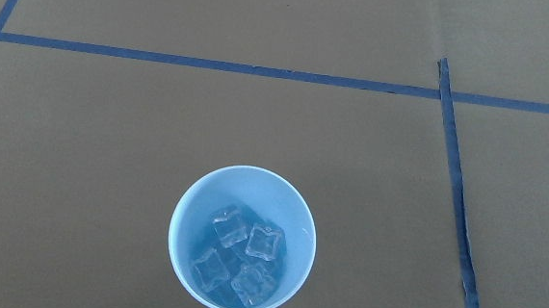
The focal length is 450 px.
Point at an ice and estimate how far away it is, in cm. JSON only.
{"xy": [265, 239], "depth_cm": 28.1}
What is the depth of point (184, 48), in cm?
40.1
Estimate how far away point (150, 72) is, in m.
0.387
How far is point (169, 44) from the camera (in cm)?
40.3
